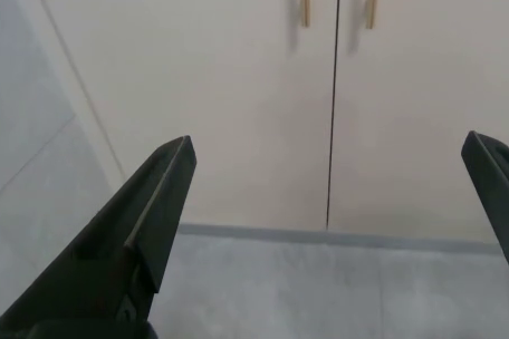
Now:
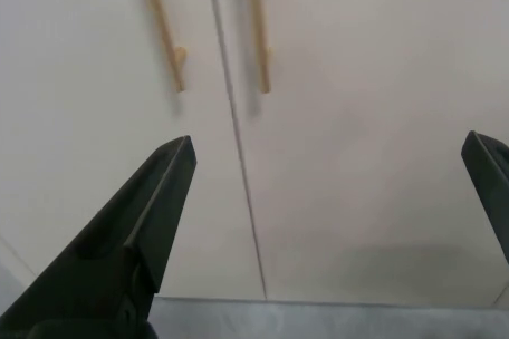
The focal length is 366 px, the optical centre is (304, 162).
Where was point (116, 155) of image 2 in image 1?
[243, 82]
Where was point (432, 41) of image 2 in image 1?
out of view
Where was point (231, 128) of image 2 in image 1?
[335, 61]
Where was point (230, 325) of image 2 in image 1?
[289, 255]
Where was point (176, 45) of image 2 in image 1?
out of view
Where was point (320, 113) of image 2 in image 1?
[403, 50]
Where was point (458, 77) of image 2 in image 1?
[506, 24]
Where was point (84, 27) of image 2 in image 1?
out of view
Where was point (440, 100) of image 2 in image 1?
[492, 42]
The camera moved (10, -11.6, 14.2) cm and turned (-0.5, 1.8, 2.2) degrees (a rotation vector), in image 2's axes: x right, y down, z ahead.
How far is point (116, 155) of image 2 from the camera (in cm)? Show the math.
In image 1: (243, 82)
Lens distortion: small
With the camera's turn undone = (243, 82) rotated by (0.5, -1.8, -2.2) degrees = (228, 81)
Shift in x = 228 − 116 = 112 px
Pixels from centre = 228 − 304 = -76 px
Depth = (focal length × move right − pixels from centre × move ahead) / shift = (366 × 10 − (-76) × 14.2) / 112 = (3660 − (-1079.2)) / 112 = 4739.2 / 112 = 42.3 cm
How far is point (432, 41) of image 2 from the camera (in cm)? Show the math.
In image 1: out of view, so can't triangulate
Depth by eye ≈ 31.4 cm
